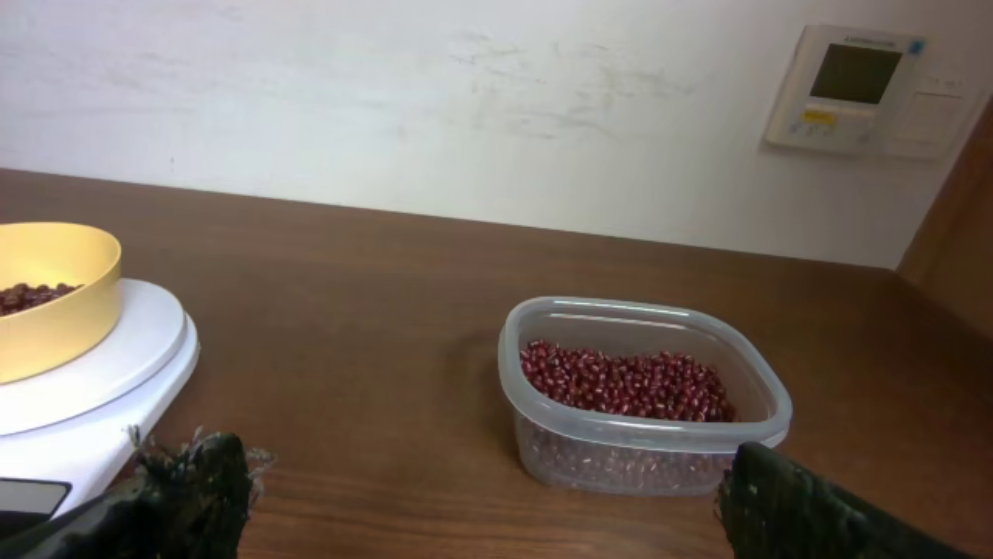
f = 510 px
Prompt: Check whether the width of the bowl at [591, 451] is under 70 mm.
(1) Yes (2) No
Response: (2) No

